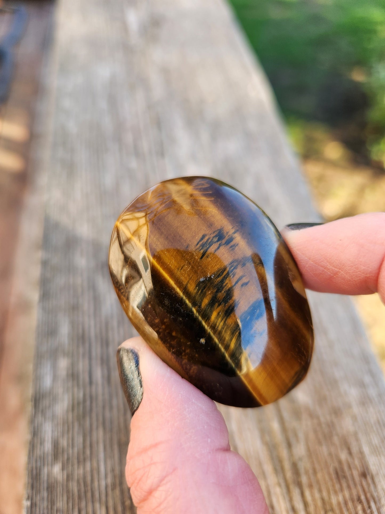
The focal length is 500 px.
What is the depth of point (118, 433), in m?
0.114
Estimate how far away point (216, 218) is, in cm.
10.7
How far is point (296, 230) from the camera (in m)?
0.122
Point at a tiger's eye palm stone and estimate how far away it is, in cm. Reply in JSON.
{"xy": [212, 289], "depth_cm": 10.3}
